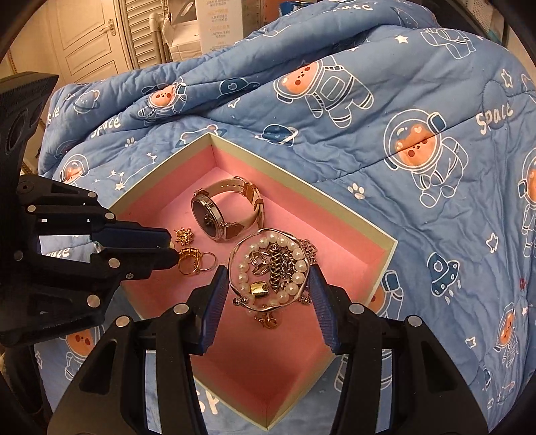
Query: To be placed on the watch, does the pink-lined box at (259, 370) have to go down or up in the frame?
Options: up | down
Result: up
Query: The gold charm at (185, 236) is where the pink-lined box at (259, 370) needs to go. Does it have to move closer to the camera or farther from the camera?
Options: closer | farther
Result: farther
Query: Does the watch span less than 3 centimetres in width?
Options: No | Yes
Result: No
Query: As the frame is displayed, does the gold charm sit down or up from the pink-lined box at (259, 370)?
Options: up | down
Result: up
